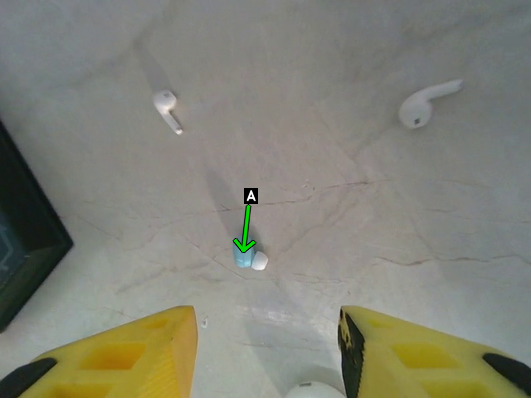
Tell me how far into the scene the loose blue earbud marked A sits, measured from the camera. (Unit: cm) 21.6
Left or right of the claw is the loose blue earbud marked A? left
